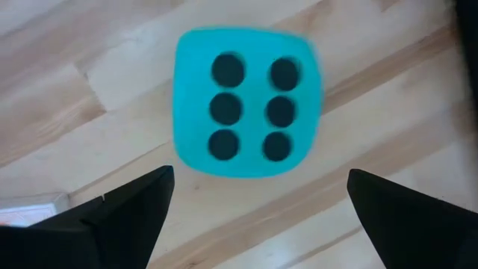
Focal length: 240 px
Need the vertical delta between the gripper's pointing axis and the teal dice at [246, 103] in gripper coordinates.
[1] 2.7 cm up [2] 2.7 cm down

1

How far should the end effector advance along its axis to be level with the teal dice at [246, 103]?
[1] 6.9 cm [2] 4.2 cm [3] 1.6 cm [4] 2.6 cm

4

